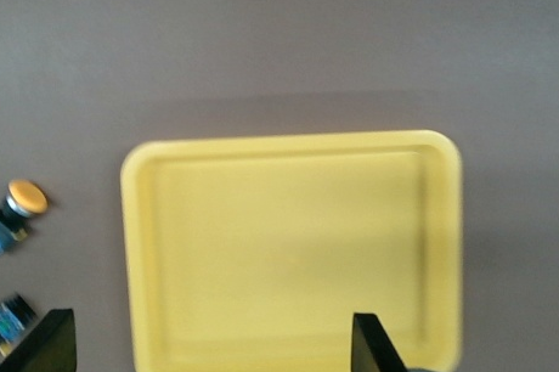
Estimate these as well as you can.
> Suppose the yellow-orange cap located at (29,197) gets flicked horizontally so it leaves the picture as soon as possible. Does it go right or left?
left
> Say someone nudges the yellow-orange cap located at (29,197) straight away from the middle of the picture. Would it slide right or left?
left
